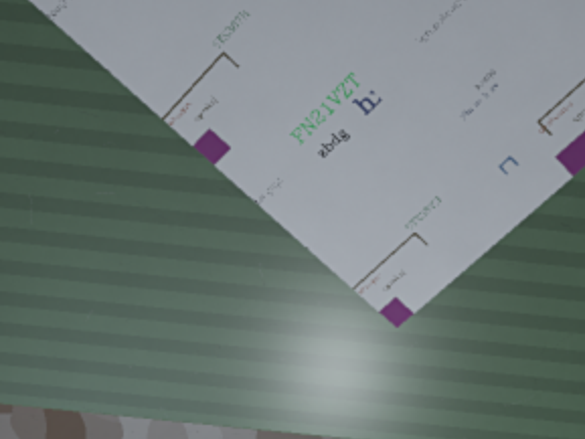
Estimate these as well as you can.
Input: Depth to point (x=496, y=92), please.
Output: Approx. 0.378 m.
Input: Depth to point (x=128, y=316), please.
Output: Approx. 0.438 m.
Input: Depth to point (x=393, y=88), please.
Output: Approx. 0.382 m.
Input: Depth to point (x=126, y=334), please.
Output: Approx. 0.442 m.
Input: Depth to point (x=243, y=185), please.
Output: Approx. 0.406 m.
